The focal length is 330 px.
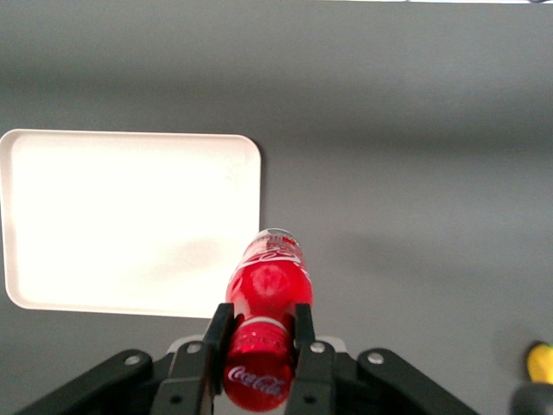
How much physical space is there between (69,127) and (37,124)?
47 millimetres

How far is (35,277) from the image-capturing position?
0.499 metres

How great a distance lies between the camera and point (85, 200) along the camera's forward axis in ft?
1.592

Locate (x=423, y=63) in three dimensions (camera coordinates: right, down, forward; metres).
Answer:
(0.198, -0.200, 0.457)

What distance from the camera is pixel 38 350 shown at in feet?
1.678

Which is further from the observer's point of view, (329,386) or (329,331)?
(329,331)

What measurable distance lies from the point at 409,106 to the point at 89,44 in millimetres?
458

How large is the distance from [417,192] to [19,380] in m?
0.674

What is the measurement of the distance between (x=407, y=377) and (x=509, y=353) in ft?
1.771

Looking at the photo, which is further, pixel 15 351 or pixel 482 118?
pixel 15 351

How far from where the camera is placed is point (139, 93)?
1.537 feet

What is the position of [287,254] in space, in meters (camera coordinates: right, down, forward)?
(0.004, 0.025, 0.180)

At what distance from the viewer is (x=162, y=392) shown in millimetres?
81

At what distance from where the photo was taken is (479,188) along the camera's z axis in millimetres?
473

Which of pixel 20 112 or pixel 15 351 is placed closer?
pixel 20 112

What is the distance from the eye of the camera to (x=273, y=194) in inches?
18.88

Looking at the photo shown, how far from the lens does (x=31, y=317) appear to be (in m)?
0.506

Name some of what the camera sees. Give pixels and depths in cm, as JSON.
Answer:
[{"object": "tray", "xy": [130, 220], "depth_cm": 48.7}]
